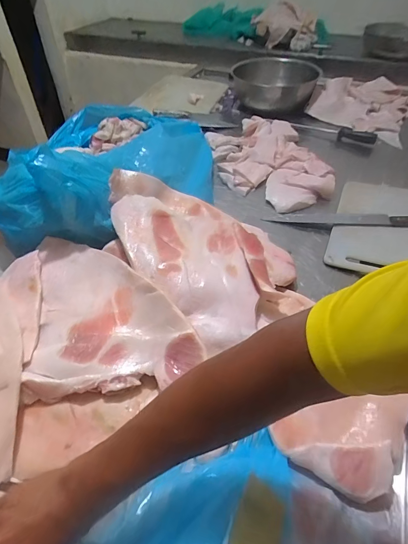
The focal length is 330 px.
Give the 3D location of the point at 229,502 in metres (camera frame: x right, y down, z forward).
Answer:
(0.028, 0.244, 0.353)

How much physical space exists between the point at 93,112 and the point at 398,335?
114.3 centimetres

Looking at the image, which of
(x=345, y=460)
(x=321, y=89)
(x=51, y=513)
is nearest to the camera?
(x=51, y=513)

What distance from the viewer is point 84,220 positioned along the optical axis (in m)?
0.617

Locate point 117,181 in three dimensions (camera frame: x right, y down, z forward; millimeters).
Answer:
(-168, -176, 647)

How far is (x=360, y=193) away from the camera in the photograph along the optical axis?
2.798ft

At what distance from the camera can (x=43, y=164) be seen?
1.804 ft

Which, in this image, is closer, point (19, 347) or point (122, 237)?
point (19, 347)

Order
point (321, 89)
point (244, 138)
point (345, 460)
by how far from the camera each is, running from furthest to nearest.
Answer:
point (321, 89)
point (244, 138)
point (345, 460)

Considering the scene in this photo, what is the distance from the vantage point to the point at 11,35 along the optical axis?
1935 millimetres

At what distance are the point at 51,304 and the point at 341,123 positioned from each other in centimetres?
115.5

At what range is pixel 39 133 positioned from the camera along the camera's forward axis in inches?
94.20

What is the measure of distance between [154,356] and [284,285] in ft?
0.897

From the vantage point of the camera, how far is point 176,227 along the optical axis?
633 mm

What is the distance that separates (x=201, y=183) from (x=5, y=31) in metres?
1.965

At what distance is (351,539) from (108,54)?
2.603 meters

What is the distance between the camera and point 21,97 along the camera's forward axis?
219.5 centimetres

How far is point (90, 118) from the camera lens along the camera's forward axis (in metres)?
1.073

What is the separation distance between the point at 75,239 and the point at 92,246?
0.112 feet

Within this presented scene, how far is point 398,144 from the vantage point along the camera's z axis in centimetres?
109.0

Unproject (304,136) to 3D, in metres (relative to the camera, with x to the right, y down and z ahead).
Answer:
(0.341, -0.458, 1.125)

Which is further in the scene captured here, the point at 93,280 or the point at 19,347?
the point at 93,280

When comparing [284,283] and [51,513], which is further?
[284,283]
